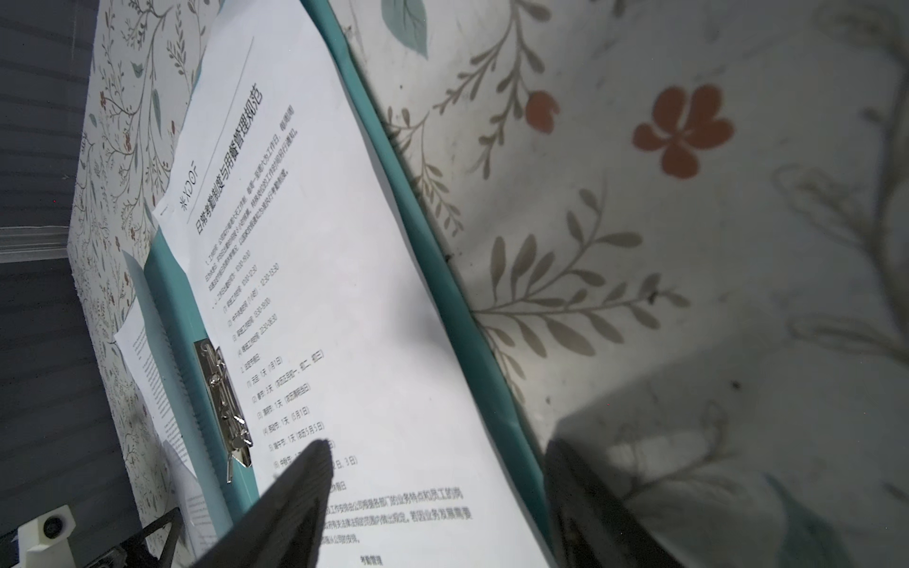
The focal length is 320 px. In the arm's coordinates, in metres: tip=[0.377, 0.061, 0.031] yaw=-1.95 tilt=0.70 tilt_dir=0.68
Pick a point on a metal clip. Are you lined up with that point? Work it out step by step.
Metal clip: at (224, 393)
Going straight down, the gripper lands at: (467, 426)
Error right in the picture ≈ -0.207 m
Error up in the picture ≈ -0.051 m, ignoring height (the point only appears above the landing spot because of the viewpoint)
Picture right, in the arm's axes = (cos(yaw), sin(yaw)) = (cos(-1.95), sin(-1.95)) = (-0.370, -0.929)
Picture up, in the arm's axes = (-sin(yaw), cos(yaw)) = (0.929, -0.370)
Move = error right · picture right + error up · picture up = -0.207 · (-0.370, -0.929) + (-0.051) · (0.929, -0.370) = (0.029, 0.211) m
Target = tip + move = (0.377, 0.061) + (0.029, 0.211) = (0.406, 0.272) m
Distance to move = √(0.029² + 0.211²) = 0.213 m
Lined up (within 0.02 m)? 0.213 ≥ 0.02, so no
